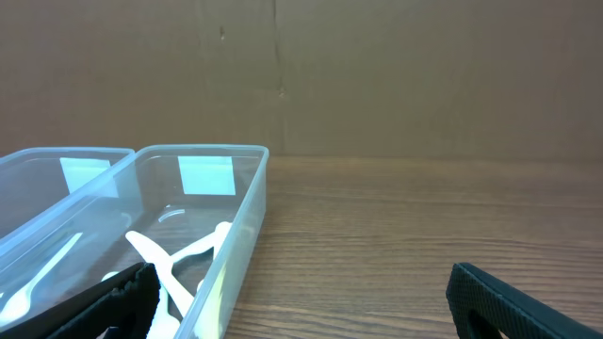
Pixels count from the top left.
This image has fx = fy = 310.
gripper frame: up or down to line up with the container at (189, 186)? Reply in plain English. To aim directly at the container at (189, 186), the end effector must shift, in its own frame, down.
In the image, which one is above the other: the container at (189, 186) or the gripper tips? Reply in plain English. In the image, the container at (189, 186) is above the gripper tips.
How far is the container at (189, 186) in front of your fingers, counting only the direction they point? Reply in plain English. Ignoring sideways offset, the container at (189, 186) is ahead of the fingertips along the gripper's axis by 338mm.
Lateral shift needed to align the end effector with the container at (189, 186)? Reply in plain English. The horizontal offset in the image from the tool tip to the container at (189, 186) is 168mm to the left.
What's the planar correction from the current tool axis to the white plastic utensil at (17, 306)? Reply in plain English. Depth aside, aligning with the white plastic utensil at (17, 306) needs a move of 284mm to the left and 183mm down.
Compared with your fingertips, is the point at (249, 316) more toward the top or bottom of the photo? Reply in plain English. The point at (249, 316) is nearer the bottom of the photo than the fingertips.
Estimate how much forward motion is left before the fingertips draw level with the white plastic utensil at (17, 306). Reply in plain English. The approach depth from the fingertips to the white plastic utensil at (17, 306) is about 146mm.
